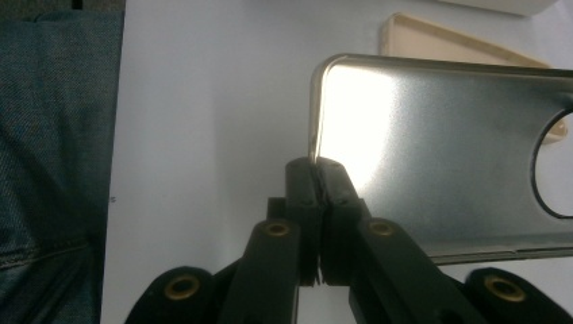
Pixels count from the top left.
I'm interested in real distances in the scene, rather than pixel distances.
Give an estimate of the distance between the spot at pixel x=327, y=76 and the spot at pixel x=468, y=224. Reply in plain English.

The vector from the spot at pixel x=327, y=76 to the spot at pixel x=468, y=224 has a length of 0.088 m.

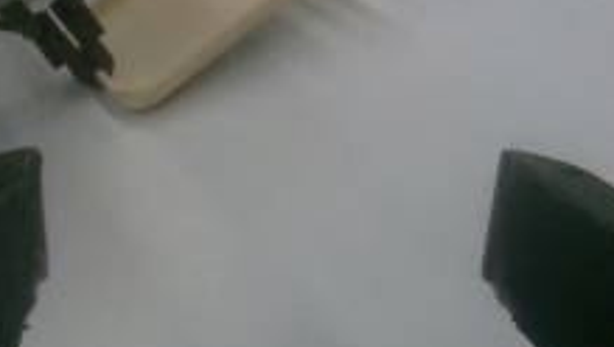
Give an estimate of the distance between the spot at pixel x=71, y=116 and the spot at pixel x=542, y=222. Reply in plain English.

The vector from the spot at pixel x=71, y=116 to the spot at pixel x=542, y=222 has a length of 0.234 m.

